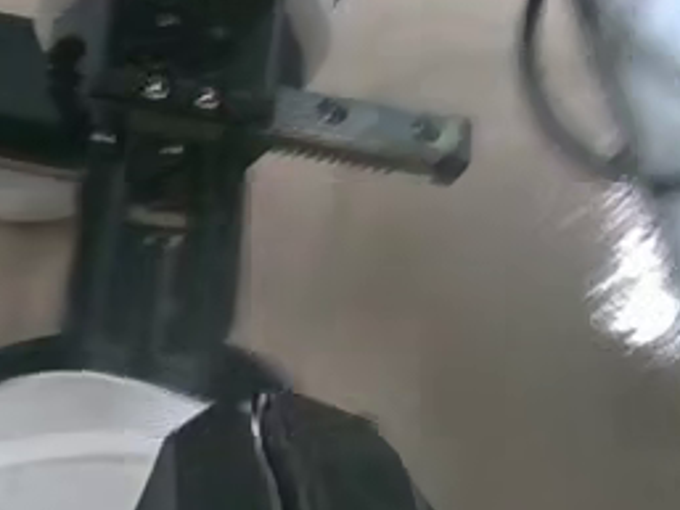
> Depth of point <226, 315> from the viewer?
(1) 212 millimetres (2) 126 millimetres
(1) 212 millimetres
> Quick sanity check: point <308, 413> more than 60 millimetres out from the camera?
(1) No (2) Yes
(2) Yes
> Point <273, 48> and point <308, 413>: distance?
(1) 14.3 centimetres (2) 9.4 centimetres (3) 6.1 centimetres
(1) 14.3 centimetres
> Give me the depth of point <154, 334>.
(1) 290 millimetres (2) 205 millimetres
(2) 205 millimetres
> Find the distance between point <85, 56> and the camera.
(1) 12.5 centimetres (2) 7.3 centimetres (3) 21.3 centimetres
(3) 21.3 centimetres
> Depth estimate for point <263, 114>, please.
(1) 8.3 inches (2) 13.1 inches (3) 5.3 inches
(1) 8.3 inches
